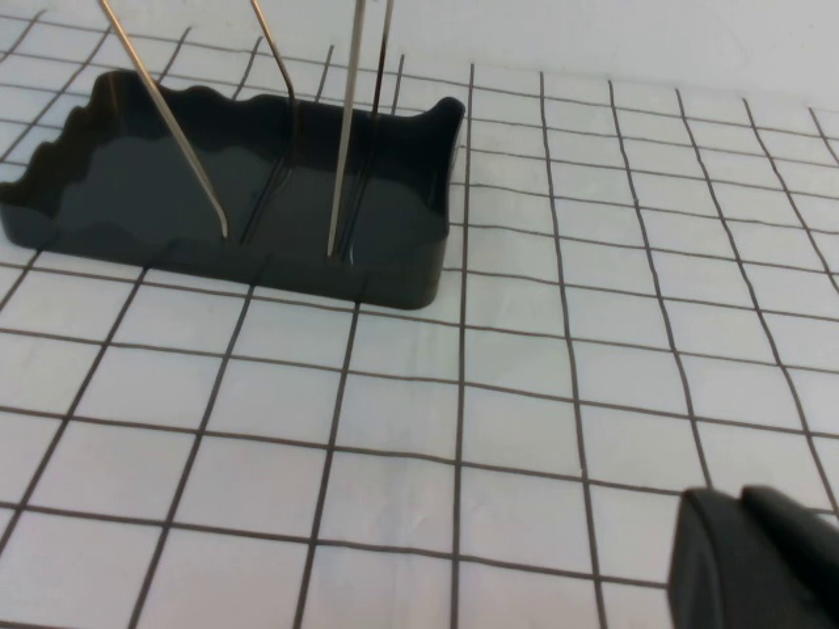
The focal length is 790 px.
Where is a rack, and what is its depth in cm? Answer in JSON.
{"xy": [393, 270], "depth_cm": 35.2}
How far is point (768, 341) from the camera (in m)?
0.383
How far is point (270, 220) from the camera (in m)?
0.407
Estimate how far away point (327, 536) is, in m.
0.277
